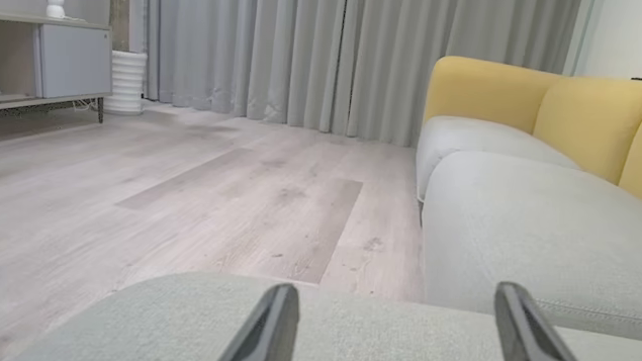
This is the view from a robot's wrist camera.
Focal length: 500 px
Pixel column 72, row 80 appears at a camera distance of 2.59 m.
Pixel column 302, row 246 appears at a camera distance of 1.53 m.
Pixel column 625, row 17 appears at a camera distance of 2.49 m.
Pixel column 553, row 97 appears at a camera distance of 2.42 m.
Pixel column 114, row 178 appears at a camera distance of 1.96 m.
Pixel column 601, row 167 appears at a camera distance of 1.63 m.
